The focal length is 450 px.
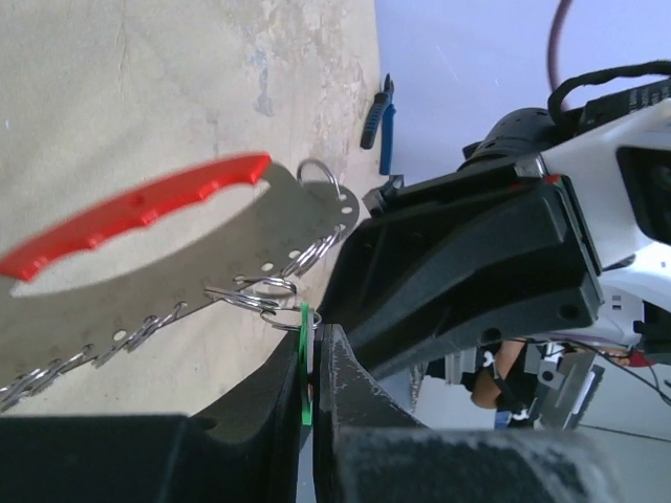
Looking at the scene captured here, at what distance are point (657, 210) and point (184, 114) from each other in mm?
278

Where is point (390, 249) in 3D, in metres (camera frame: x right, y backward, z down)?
(0.026, -0.210, -0.001)

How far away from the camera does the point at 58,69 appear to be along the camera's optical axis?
226 millimetres

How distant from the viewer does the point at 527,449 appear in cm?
3.1

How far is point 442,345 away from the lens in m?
0.19

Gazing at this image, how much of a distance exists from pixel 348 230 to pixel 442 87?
1.949 feet

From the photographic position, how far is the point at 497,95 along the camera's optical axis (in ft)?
2.31

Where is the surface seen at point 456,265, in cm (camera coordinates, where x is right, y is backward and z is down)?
(5.0, -18.5, 0.6)

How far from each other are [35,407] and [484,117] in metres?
0.70

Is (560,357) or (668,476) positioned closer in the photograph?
(560,357)

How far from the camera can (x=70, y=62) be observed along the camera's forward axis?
232 mm

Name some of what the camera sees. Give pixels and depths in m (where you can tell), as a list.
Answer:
- keyring (142, 333)
- green-headed key (305, 335): 0.126 m

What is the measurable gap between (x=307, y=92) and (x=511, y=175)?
335 mm

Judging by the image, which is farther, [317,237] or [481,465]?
[317,237]

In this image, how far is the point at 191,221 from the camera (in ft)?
1.08

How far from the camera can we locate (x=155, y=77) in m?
0.28

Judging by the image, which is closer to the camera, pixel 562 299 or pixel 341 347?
pixel 341 347

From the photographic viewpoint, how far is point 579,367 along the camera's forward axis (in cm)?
89.6
